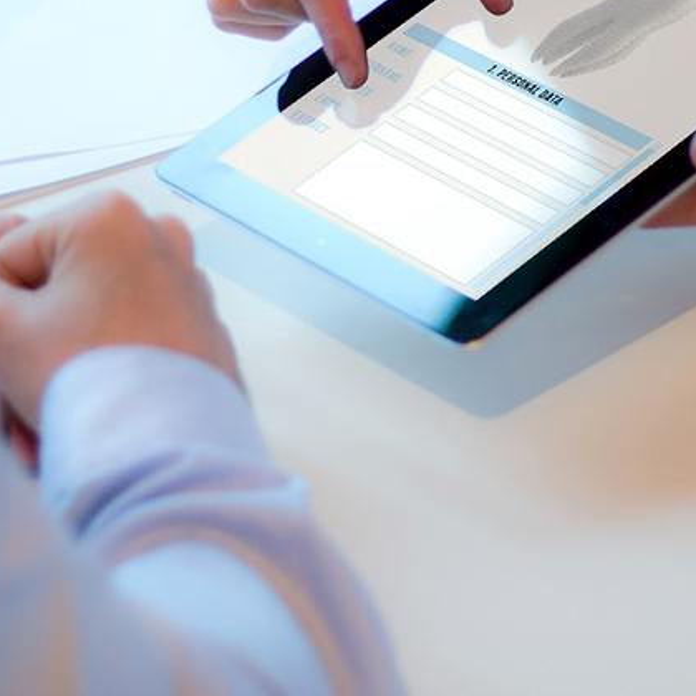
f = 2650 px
Give me the depth of the tablet at (544, 91).
=> 109.8 centimetres
Does the camera see the point at (0, 149) from a shorter distance than the shirt cuff at (135, 421)? (Y/N)
=> N
Which is the more faraway one, the point at (111, 488) or the point at (55, 143)?
=> the point at (55, 143)
what is distance of the point at (595, 136) to the camera
=> 107.3 centimetres
If you measured straight from the tablet at (544, 91) to the shirt cuff at (135, 421) with a ruler, what would you get?
=> 27.7 centimetres
